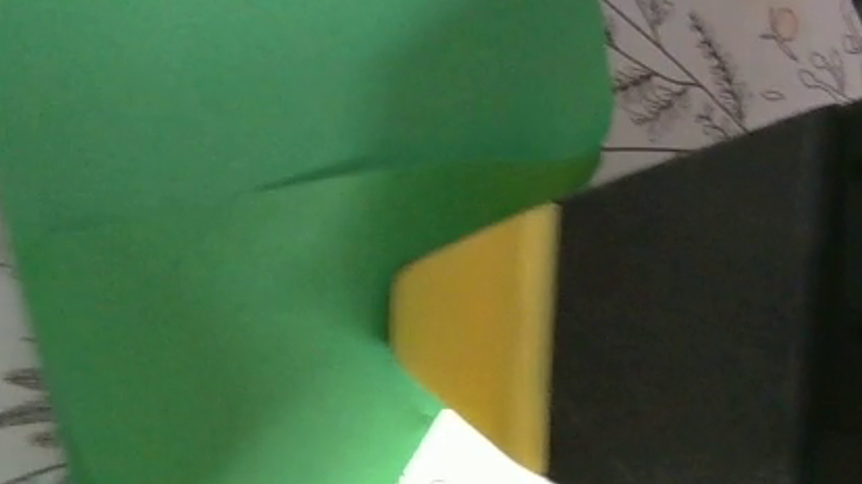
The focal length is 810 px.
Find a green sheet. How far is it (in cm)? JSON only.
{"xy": [241, 7], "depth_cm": 11.7}
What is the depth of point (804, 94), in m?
0.183
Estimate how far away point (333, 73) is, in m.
0.125
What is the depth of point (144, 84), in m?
0.112
